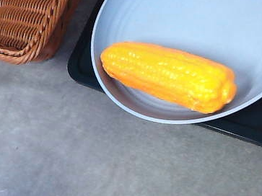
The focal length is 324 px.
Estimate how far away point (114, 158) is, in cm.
33.5
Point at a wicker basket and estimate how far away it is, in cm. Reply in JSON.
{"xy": [17, 12], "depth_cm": 46.1}
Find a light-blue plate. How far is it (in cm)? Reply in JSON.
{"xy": [193, 5], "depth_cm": 33.5}
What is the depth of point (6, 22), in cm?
46.6
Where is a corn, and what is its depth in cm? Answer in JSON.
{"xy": [167, 76], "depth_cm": 28.2}
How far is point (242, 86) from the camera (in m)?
0.28
